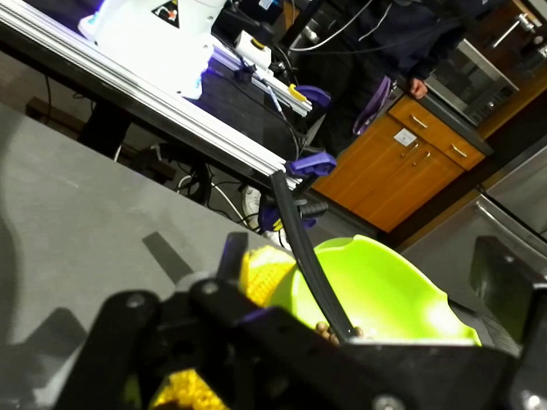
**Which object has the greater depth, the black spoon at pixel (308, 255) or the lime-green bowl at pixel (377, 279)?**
The lime-green bowl.

